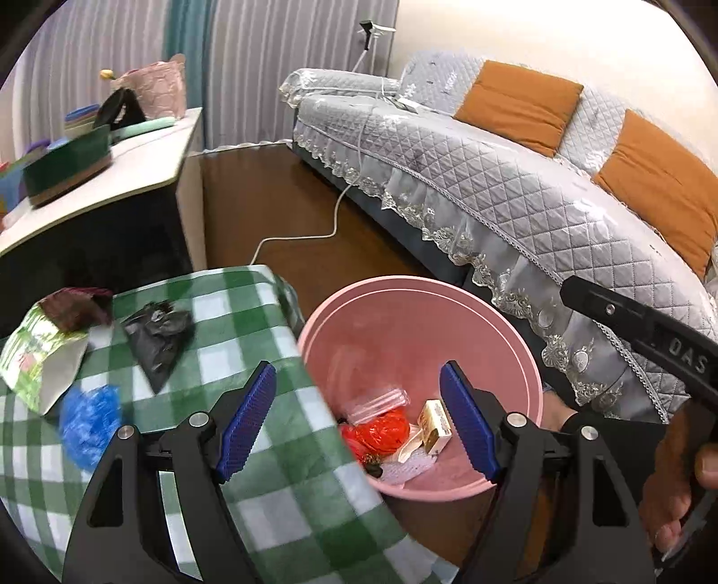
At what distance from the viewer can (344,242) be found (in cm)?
88.0

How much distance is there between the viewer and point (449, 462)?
12.91 inches

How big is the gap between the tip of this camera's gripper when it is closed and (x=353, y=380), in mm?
287

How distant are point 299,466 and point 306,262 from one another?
686 mm

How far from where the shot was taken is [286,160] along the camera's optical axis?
153.3 cm

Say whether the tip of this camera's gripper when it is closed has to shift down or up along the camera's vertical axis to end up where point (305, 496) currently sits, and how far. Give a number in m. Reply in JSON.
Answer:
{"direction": "down", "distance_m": 0.077}

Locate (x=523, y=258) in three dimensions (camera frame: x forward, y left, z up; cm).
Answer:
(45.2, -31.0, 6.5)

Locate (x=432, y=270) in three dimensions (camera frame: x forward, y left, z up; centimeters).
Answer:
(71.9, -19.6, 5.9)

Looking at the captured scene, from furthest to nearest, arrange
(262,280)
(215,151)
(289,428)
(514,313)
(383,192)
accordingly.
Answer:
(215,151), (383,192), (514,313), (262,280), (289,428)

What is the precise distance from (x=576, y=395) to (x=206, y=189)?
5.024 ft

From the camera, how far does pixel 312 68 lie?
1562mm

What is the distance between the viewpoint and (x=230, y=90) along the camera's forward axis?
142.3 cm

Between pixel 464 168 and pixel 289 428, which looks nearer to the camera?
pixel 289 428

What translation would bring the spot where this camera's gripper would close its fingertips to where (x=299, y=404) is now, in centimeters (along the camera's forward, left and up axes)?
(3.1, 3.7, -3.6)

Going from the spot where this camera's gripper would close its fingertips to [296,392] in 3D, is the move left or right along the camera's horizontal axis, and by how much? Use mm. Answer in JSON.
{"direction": "left", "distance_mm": 40}

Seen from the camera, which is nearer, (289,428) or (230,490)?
(230,490)

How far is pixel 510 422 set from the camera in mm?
68

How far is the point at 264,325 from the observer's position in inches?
8.13

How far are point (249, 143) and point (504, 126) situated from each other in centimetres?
179.5

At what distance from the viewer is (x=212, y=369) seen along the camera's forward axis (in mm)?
170

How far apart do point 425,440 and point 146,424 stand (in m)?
0.369

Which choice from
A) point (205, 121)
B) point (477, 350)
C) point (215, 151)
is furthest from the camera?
point (215, 151)

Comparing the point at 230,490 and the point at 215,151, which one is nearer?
the point at 230,490

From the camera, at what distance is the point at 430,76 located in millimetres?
1217

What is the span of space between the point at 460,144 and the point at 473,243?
0.222 m

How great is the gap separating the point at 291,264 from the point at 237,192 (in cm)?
62.7

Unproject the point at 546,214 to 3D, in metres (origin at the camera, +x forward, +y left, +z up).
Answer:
(0.387, -0.327, 0.137)
